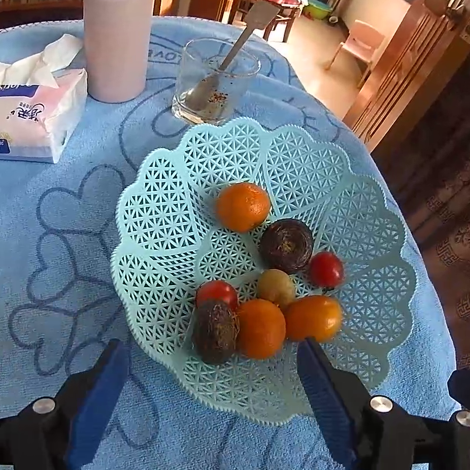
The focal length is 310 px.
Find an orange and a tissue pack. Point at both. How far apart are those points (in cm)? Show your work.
Orange: at (241, 205), depth ≈ 22.2 cm
Tissue pack: at (22, 111), depth ≈ 19.8 cm
Offset across the image ≈ 19.4 cm
Depth offset = 22.2 - 19.8 = 2.4 cm
Total distance = √(offset across the image² + depth offset²) = √(19.4² + 2.4²) = 19.5 cm
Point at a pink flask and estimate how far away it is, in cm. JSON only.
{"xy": [126, 1], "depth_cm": 18.1}
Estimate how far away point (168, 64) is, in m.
0.319
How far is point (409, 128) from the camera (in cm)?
51.1
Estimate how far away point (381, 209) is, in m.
0.227
